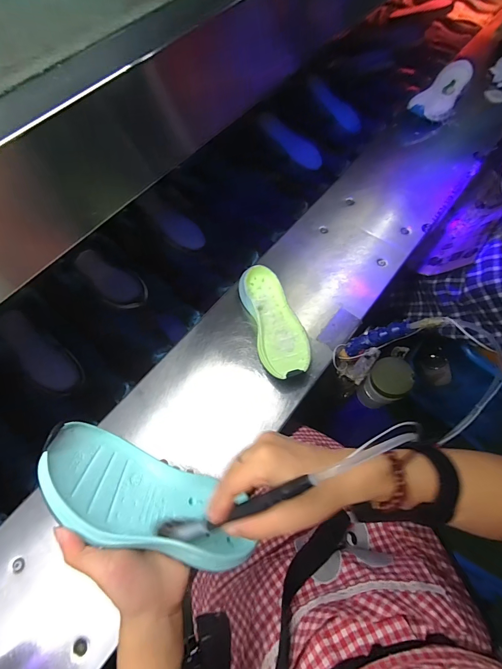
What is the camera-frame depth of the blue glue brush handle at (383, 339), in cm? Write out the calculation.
Edge pixels: (344, 350), (409, 325)
Real span across the view ≈ 11.0 cm
Span in the image = sqrt((409 - 344)^2 + (350 - 325)^2) = 70 px
Focal length ≈ 330 px
Depth = focal length * real span / span in the image = 330 * 11.0 / 70 = 51.9 cm
